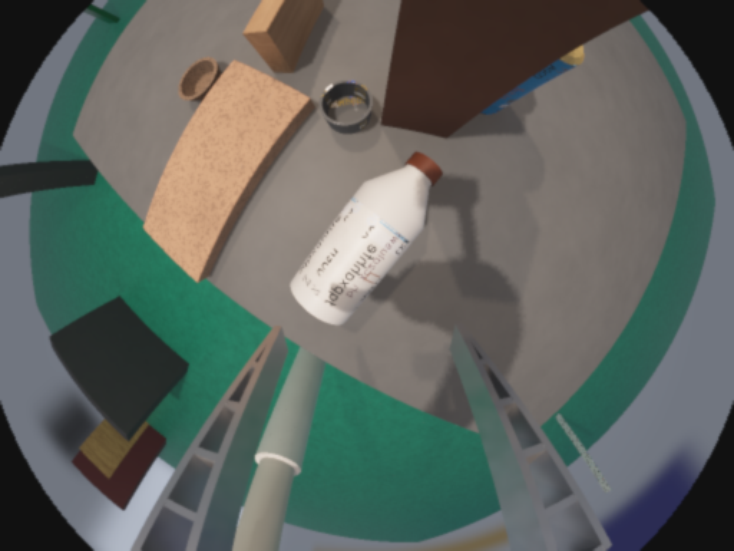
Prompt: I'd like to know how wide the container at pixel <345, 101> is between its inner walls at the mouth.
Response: 40 mm

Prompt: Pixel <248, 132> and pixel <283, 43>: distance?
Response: 91 mm

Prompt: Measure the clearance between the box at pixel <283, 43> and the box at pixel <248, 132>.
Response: 11 mm

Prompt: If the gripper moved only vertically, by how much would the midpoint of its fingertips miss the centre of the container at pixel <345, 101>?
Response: 157 mm

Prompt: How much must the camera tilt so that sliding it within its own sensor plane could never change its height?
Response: 17 degrees

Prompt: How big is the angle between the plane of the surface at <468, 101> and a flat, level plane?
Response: 90 degrees

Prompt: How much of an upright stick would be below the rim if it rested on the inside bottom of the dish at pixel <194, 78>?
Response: 21 mm

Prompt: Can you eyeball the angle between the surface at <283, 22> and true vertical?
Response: 0 degrees

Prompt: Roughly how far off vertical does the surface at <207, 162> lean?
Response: 90 degrees

